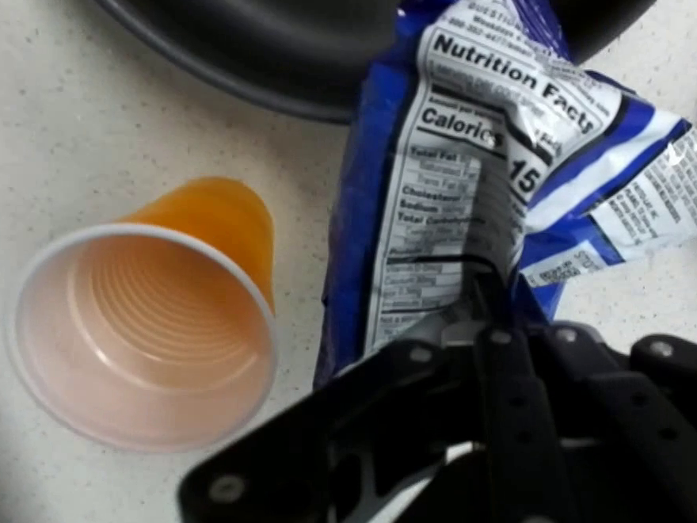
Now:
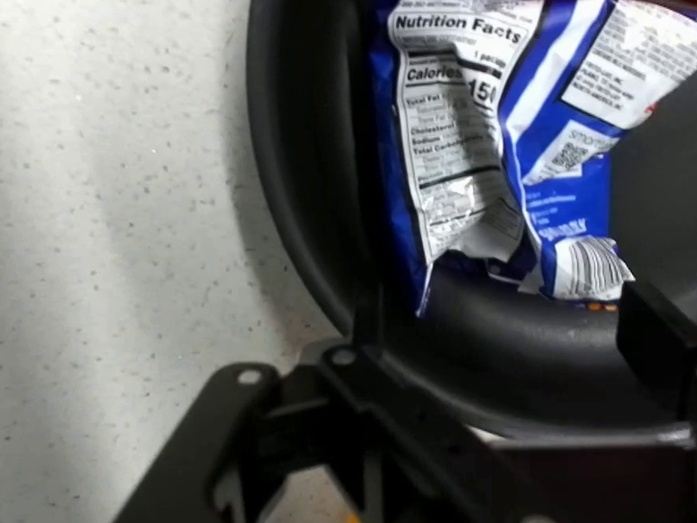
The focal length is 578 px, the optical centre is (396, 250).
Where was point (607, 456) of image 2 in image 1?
on the gripper
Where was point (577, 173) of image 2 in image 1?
moved
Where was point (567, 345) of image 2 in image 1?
[356, 59]
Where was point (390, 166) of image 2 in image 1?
moved
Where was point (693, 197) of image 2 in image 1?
out of view
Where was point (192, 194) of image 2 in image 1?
out of view
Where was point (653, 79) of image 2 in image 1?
moved
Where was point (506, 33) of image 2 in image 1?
moved
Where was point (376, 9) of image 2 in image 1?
moved
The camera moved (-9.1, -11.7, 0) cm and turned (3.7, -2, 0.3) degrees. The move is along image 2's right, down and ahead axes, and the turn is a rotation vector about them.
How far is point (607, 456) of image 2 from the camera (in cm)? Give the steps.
In image 1: it moves with the camera, so can't triangulate
Estimated depth ≈ 9.0 cm
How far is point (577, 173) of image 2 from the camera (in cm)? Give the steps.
In image 1: it moved, so can't triangulate
Estimated depth ≈ 23.1 cm
